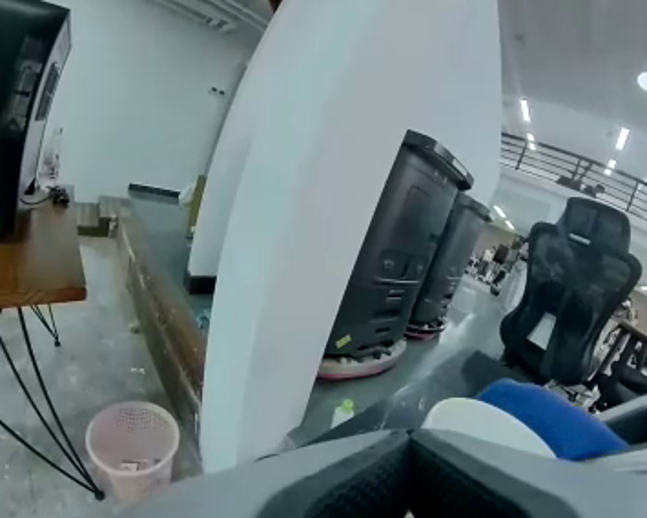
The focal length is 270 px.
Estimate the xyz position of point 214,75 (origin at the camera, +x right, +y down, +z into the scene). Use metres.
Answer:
(-1.571, -2.438, 3.524)

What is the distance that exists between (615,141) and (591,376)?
6545mm

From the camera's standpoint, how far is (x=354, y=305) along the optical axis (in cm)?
104.4

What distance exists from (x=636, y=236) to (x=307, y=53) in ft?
21.812

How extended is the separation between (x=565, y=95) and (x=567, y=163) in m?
1.487

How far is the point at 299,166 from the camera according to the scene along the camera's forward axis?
514 millimetres

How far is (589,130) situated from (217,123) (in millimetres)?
7135

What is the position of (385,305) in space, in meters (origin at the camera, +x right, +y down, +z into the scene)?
(0.256, 0.195, 1.129)

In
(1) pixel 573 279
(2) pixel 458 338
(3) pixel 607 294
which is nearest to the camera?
(3) pixel 607 294

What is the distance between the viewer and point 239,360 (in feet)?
2.052

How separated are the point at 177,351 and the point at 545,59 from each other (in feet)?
22.462

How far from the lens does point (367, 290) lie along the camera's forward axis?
3.435 ft

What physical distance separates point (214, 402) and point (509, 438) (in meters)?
0.813

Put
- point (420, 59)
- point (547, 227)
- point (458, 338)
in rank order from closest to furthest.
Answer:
1. point (420, 59)
2. point (547, 227)
3. point (458, 338)

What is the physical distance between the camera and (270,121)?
1.980 ft

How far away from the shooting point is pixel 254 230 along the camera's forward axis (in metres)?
0.600

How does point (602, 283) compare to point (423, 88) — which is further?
point (602, 283)

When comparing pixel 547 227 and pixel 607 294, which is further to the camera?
pixel 547 227

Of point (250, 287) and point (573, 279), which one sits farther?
point (573, 279)

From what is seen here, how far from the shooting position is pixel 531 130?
5.202m

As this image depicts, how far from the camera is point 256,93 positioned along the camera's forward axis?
1.278 m

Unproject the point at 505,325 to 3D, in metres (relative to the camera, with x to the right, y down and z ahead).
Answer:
(0.893, 0.321, 1.132)

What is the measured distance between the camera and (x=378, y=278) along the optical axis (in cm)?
104.8
